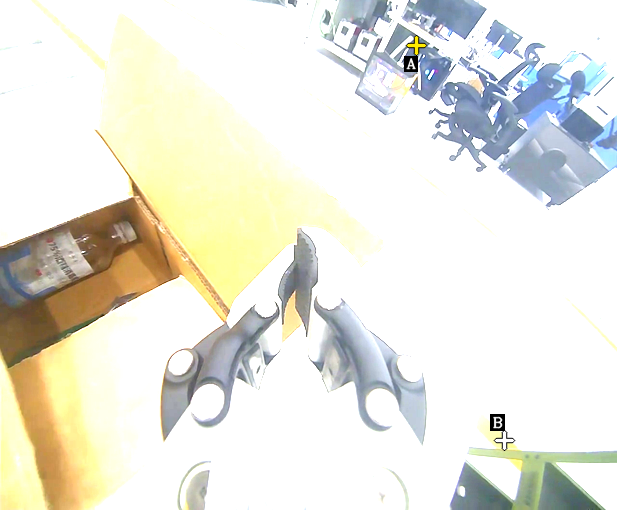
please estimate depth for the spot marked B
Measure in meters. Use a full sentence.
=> In this image, the depth of the spot marked B is roughly 0.95 m.
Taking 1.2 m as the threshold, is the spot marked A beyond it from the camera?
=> yes
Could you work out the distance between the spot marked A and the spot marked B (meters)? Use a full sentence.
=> The spot marked A and the spot marked B sit about 3.36 m from each other.
